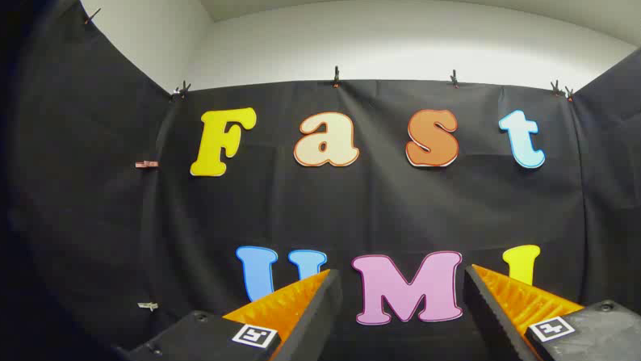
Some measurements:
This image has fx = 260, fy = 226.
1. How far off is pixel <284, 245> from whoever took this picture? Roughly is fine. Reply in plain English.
The camera's distance to pixel <284, 245> comes out to 848 millimeters.
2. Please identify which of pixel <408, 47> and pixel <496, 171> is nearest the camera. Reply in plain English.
From the camera's viewpoint, the closer of pixel <408, 47> and pixel <496, 171> is pixel <496, 171>.
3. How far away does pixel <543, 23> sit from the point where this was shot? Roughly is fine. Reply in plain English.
The range from the camera to pixel <543, 23> is 1024 millimeters.
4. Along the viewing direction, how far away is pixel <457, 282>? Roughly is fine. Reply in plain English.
In camera coordinates, pixel <457, 282> has a depth of 675 millimeters.
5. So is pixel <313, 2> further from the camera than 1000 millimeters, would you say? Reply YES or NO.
YES
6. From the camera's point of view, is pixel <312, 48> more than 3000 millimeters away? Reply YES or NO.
NO
